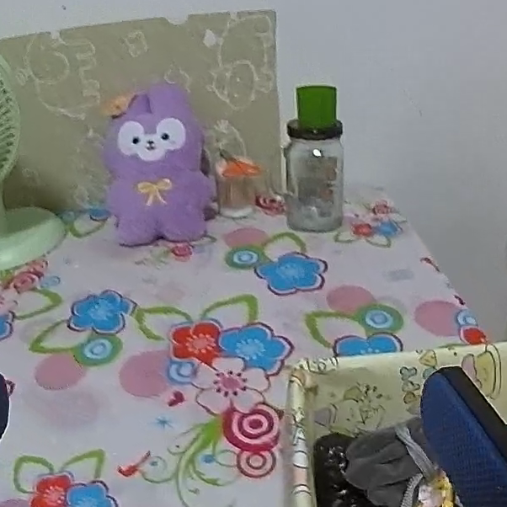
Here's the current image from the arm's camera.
| the purple plush toy near [163, 193] measured width | 5.1 inches |
| Distance (the purple plush toy near [163, 193], the green lid near [317, 102]) | 9.1 inches |
| lens-to-green lid near [317, 102] distance | 24.7 inches |
